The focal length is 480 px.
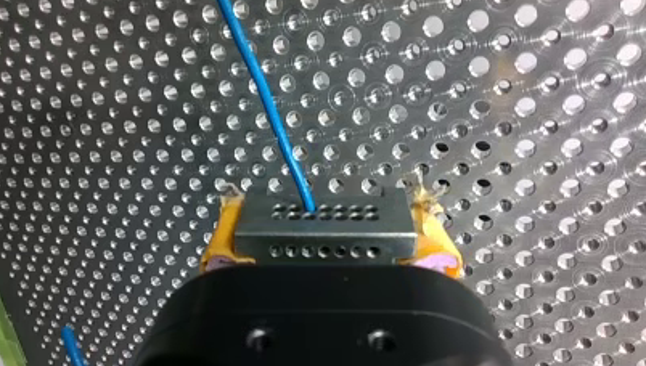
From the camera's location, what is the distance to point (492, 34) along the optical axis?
215mm

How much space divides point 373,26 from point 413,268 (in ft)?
0.561

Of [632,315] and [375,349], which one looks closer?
[375,349]

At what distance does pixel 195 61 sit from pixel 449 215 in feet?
0.543

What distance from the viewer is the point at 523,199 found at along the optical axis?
238mm

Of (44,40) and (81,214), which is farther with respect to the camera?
(81,214)

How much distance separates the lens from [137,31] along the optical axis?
0.922 ft

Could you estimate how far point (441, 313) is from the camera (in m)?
0.078

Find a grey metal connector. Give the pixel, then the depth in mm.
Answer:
(323, 244), 113 mm

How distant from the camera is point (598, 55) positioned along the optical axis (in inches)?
7.98

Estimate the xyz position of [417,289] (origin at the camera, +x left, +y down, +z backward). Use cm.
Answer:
(-1.6, 1.8, -8.2)

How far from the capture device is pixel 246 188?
0.979 ft

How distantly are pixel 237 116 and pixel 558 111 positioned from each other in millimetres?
168

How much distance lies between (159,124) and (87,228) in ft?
0.403

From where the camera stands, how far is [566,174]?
0.226 meters

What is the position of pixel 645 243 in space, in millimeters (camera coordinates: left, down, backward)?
(-150, 28, -224)

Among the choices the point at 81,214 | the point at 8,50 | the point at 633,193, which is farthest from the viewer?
the point at 81,214

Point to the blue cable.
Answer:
[265,93]

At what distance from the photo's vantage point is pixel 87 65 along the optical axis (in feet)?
1.008
